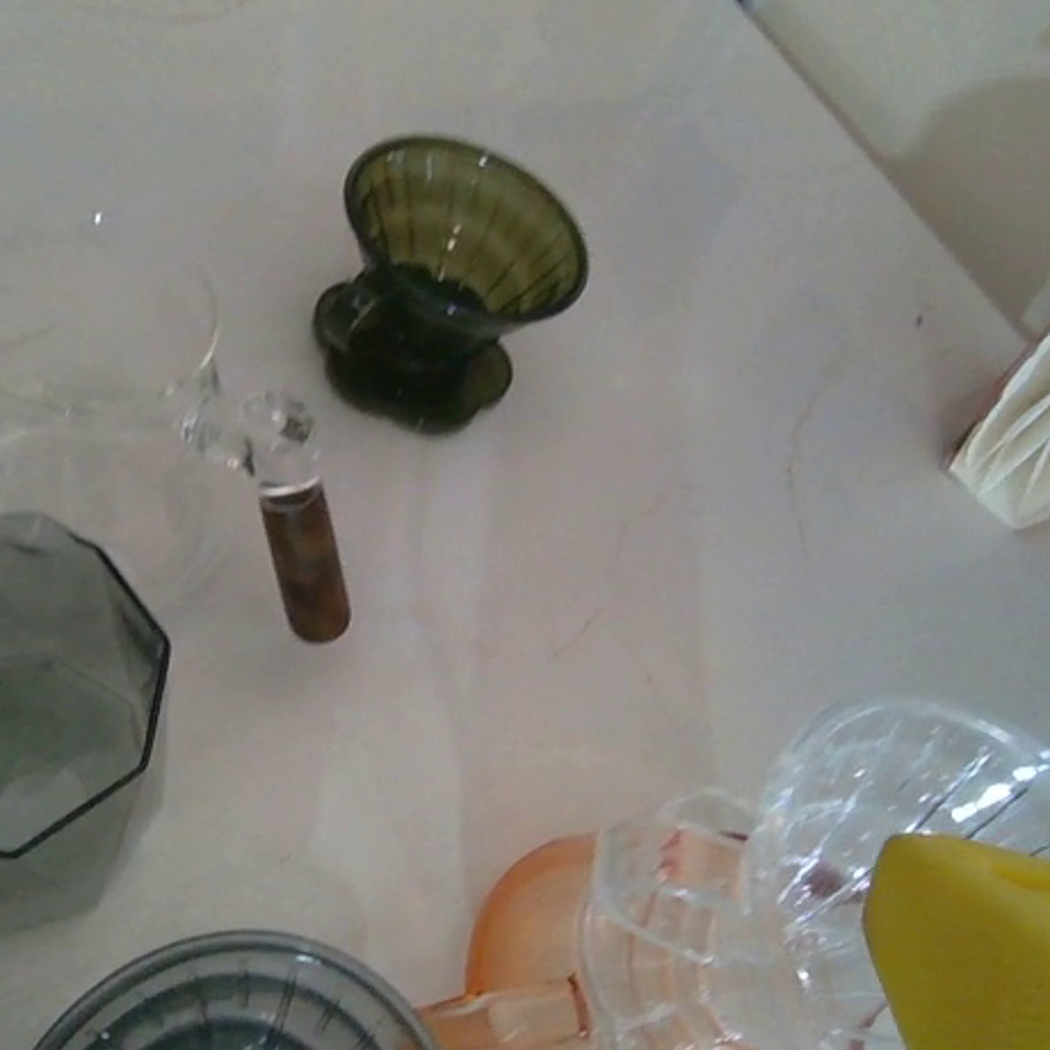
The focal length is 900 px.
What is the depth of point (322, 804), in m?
0.31
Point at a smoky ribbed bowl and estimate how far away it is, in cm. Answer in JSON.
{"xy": [224, 1023], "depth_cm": 22.0}
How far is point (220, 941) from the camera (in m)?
0.20
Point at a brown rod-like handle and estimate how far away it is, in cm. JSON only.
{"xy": [307, 560], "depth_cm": 28.0}
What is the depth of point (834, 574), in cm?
44.7
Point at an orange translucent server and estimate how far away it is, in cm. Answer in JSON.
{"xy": [553, 984], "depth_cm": 23.7}
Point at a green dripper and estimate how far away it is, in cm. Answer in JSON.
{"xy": [450, 240], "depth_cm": 40.5}
